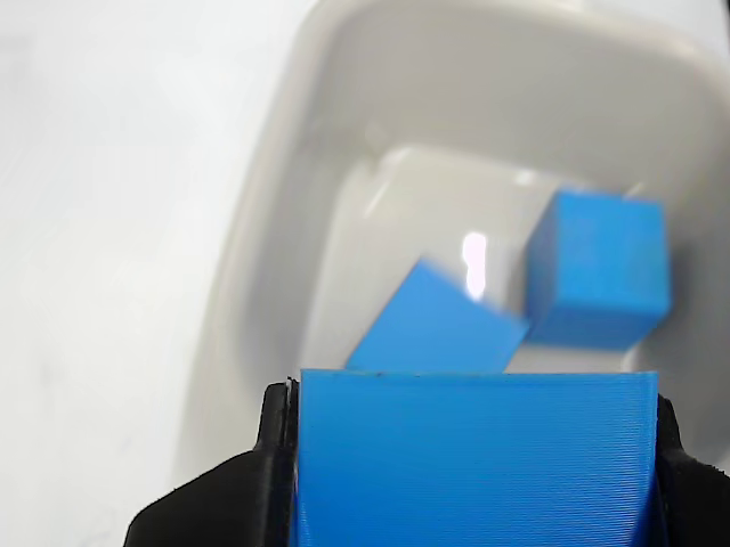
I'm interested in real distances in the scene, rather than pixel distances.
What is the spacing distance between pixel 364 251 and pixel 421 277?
0.029 m

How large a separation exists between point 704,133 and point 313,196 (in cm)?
16.5

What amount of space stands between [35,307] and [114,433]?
7.0cm

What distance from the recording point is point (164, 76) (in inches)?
14.66

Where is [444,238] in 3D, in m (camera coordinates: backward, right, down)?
(-0.345, 0.025, -0.017)

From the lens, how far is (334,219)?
34.3 centimetres

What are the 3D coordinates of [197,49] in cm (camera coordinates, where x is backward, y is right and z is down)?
(-38.1, -9.7, -11.8)

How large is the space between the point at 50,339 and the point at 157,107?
0.127 metres

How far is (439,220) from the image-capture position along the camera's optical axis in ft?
1.145

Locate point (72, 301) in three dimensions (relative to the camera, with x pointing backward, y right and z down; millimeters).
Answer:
(-320, -137, 11)

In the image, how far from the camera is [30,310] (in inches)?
12.41

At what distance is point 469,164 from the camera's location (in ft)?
1.183

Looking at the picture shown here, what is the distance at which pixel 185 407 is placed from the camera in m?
0.306

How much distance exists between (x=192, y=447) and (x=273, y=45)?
0.208 meters

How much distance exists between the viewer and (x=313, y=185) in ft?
1.036

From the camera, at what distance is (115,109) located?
362 millimetres

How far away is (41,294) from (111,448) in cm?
7.8

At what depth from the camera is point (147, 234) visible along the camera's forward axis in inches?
13.25
